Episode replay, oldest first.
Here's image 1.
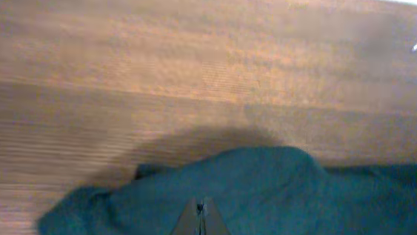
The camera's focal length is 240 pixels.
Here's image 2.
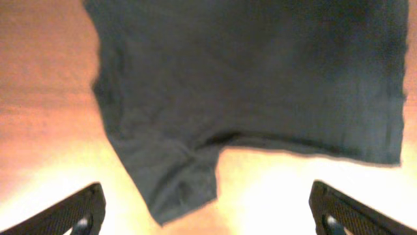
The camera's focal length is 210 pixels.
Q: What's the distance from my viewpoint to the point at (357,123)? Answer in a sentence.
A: The camera is 39.1 centimeters from the point at (357,123).
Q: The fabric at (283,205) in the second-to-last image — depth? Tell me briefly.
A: About 17.4 centimeters from the camera.
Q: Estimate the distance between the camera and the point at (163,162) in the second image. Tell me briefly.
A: Roughly 36.5 centimeters from the viewpoint.
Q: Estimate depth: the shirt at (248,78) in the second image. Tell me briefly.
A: Roughly 37.0 centimeters.
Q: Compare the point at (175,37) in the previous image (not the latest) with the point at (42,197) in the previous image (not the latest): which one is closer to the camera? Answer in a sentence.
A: The closer one is the point at (42,197) in the previous image (not the latest).
